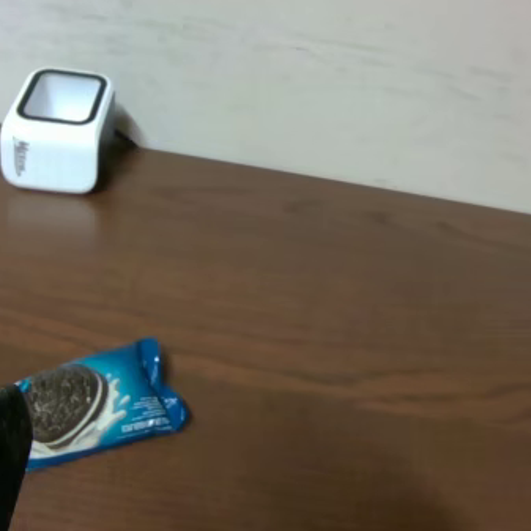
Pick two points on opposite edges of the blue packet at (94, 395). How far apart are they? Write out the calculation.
Physical span ≈ 4.6 cm
Endpoints: (84, 359), (109, 447)
Span in the image = √((109 - 84)² + (447 - 359)²) = 91 px
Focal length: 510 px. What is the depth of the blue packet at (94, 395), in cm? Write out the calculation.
Depth = focal length · physical span / span in the image = 510 · 4.6 / 91 = 25.8 cm
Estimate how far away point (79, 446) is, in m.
0.251
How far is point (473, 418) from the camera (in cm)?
32.3
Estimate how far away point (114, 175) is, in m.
0.535
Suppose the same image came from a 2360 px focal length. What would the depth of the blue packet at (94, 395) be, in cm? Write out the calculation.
Depth = focal length · physical span / span in the image = 2360 · 4.6 / 91 = 119.3 cm
